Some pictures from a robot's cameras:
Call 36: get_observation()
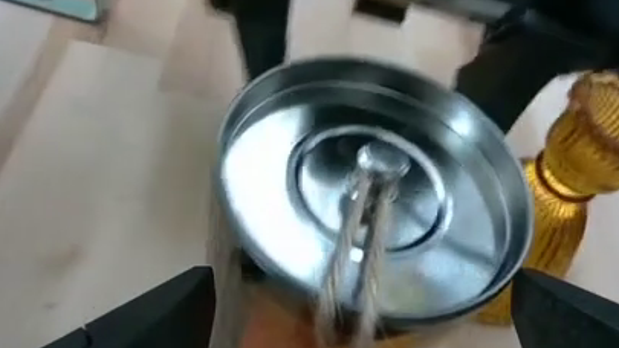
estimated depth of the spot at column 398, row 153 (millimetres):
136
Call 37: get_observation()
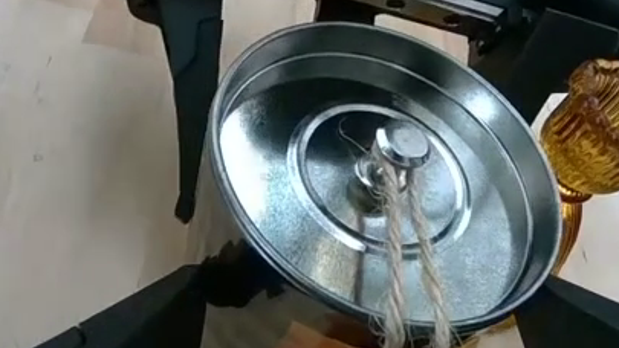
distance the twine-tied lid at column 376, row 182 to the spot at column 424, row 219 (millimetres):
13
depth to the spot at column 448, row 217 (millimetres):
110
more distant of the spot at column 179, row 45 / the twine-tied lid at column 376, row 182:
spot at column 179, row 45
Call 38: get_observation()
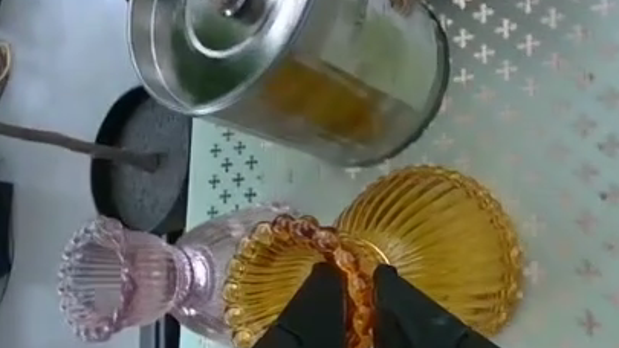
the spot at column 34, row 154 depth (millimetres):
2441
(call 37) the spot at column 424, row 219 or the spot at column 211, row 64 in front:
spot at column 424, row 219
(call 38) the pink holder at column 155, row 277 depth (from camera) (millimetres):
161
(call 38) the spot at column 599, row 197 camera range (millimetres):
173
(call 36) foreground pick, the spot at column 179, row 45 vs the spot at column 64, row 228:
spot at column 64, row 228
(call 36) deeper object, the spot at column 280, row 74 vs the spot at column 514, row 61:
spot at column 514, row 61
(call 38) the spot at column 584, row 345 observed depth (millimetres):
167
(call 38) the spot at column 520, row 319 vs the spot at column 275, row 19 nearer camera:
spot at column 275, row 19
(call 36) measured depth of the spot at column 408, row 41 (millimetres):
306
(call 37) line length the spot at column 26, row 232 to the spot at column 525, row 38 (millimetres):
175
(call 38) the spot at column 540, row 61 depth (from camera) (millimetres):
193
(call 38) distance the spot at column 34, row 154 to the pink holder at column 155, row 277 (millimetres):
2626
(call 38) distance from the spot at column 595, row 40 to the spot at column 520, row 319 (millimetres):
108
